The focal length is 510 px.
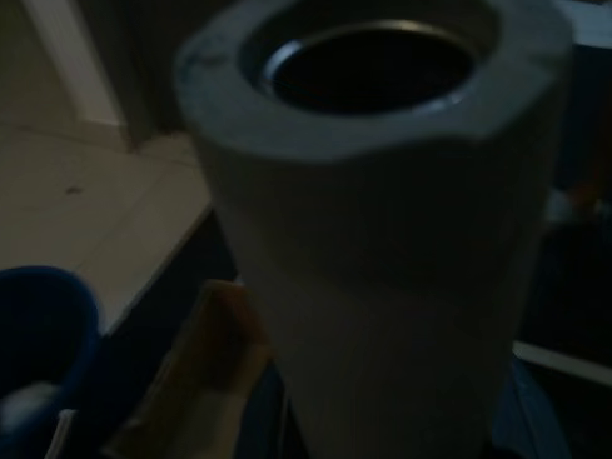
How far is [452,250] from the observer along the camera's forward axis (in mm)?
45

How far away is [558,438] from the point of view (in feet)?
0.231

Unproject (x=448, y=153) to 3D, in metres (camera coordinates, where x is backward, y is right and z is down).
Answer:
(-0.040, 0.012, -0.006)

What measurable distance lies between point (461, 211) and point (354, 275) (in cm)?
1.1

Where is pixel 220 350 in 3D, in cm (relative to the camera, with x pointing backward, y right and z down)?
(-90.9, -15.0, 21.5)

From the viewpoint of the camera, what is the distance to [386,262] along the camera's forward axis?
0.045 metres

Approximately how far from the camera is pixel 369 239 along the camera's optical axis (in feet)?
0.144

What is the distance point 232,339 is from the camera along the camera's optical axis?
0.925 meters

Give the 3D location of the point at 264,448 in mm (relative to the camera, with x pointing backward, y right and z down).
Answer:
(-69, -5, 29)

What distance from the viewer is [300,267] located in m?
0.047

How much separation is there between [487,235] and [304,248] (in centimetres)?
1.7

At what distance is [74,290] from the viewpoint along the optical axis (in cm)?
75.2

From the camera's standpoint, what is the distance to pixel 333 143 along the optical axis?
41mm

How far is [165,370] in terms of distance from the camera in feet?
2.471

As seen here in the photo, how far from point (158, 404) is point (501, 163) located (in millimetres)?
786

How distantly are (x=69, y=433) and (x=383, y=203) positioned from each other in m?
0.753
